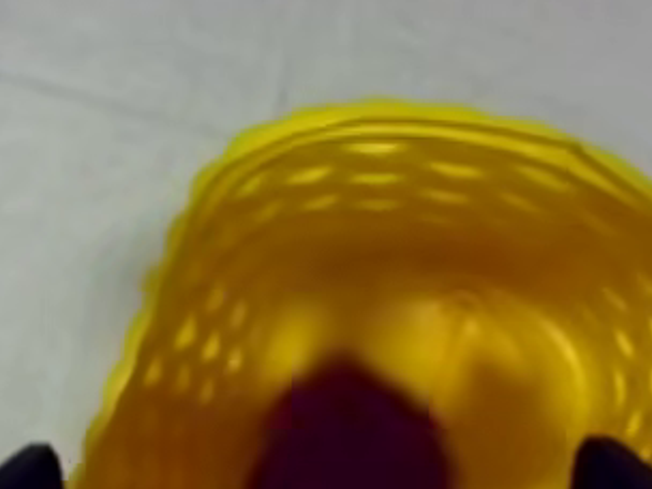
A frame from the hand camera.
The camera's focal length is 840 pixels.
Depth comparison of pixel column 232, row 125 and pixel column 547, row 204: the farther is pixel column 232, row 125.
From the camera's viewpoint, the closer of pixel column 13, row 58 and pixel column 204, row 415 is pixel column 204, row 415.
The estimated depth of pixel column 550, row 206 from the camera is 23 cm.
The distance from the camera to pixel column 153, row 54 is 33 cm.
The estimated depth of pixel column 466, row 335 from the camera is 30 cm.
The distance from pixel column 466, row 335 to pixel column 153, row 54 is 16 cm.
